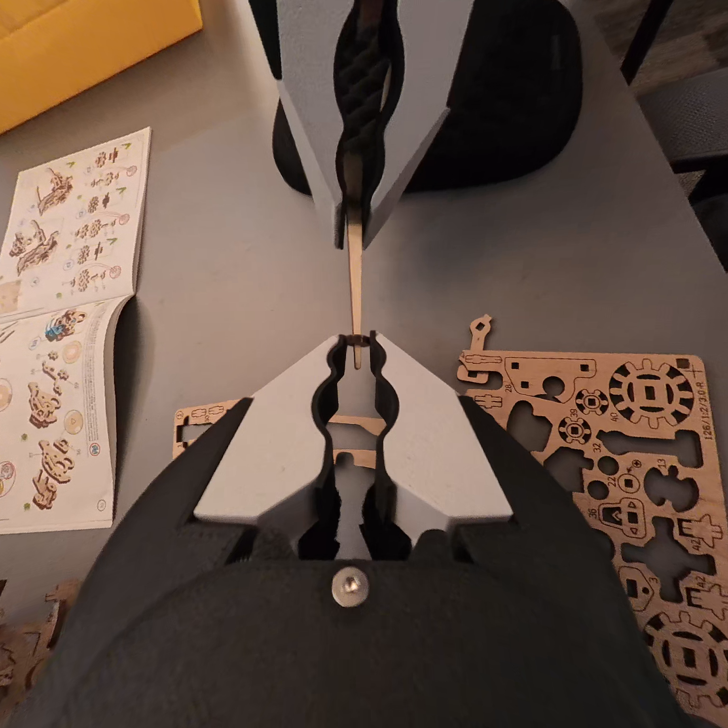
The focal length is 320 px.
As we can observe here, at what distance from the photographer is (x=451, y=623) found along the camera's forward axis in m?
0.05

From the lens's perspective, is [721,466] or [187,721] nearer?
[187,721]

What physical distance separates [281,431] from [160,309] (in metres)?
0.18

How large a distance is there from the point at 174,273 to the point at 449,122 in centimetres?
19.7

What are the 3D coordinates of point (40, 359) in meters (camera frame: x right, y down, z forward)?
(-0.211, -0.003, 0.205)

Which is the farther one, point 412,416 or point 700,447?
point 700,447

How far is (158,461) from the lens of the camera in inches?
7.38

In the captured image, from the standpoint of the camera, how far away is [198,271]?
21.6 cm

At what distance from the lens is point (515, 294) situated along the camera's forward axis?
6.58 inches

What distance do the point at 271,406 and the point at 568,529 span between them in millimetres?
76

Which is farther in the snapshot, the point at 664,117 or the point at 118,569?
the point at 664,117

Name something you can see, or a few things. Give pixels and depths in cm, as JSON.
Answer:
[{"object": "open instruction booklet", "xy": [63, 313], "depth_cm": 22.4}, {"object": "black pouch", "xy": [515, 108], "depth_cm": 17.2}, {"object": "yellow box", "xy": [63, 46], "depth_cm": 26.3}, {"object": "large punched wooden parts sheet", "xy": [638, 457], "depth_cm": 13.5}, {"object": "thin wooden stick", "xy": [355, 281], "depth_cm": 14.1}]

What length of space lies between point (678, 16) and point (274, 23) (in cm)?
160.9

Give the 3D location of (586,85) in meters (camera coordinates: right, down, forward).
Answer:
(0.129, -0.161, 0.187)

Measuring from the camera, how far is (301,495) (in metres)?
0.07

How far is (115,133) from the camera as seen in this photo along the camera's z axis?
27.2cm

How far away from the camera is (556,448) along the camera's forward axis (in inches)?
5.57

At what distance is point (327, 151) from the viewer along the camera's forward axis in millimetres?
123
